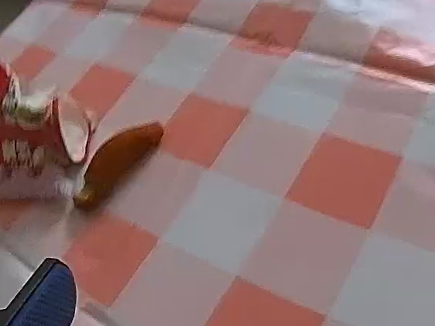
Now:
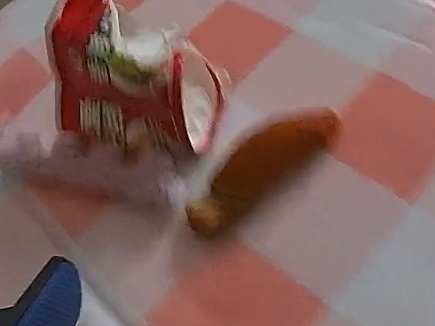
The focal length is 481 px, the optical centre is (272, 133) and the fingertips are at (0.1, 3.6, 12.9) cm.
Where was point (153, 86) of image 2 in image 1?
[43, 122]
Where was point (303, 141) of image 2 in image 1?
[141, 144]
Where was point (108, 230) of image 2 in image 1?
[27, 220]
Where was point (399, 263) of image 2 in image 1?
[202, 205]
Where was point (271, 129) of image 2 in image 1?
[117, 138]
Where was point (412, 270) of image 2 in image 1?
[212, 208]
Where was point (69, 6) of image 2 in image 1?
out of view
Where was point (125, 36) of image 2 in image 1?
[24, 95]
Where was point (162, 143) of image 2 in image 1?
[54, 159]
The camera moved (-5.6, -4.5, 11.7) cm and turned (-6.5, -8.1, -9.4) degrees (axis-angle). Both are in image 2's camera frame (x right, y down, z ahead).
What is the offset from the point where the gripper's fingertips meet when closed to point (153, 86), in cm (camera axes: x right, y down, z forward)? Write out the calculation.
In image 1: (43, 122)
Lens distortion: too large to triangulate
Depth: about 20.3 cm
Right of the camera = (x - centre x) * depth / focal length = (153 - 272) * 20.3 / 481 = -5.0 cm
Down from the camera = (y - centre y) * depth / focal length = (86 - 133) * 20.3 / 481 = -2.0 cm
From the fingertips = (right, down, depth) - fingertips = (-5.0, -2.0, 20.3) - (0.1, 3.6, 12.9) = (-5.1, -5.6, 7.4) cm
Would the fingertips close on that exact spot? no
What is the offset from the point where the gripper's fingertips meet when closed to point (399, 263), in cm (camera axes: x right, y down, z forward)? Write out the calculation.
In image 1: (202, 205)
Lens distortion: large, but it has little effect on this depth
Without the rotation = (202, 205) rotated by (6.5, 8.1, 9.4) degrees = (264, 143)
Parallax in x = 264 - 399 = -135 px
Pixels from centre = 264 - 272 = -8 px
Depth = (focal length * move right - pixels from centre * move ahead) / parallax = (481 * (-5.6) - (-8) * 11.7) / (-135) = (-2693.6 - (-93.6)) / (-135) = -2600 / (-135) = 19.3 cm
Right of the camera: about 5.4 cm
Down from the camera: about 5.5 cm
From the fingertips = (right, down, depth) - fingertips = (5.4, 5.5, 19.3) - (0.1, 3.6, 12.9) = (5.3, 1.9, 6.4) cm
Would the fingertips close on that exact spot? no
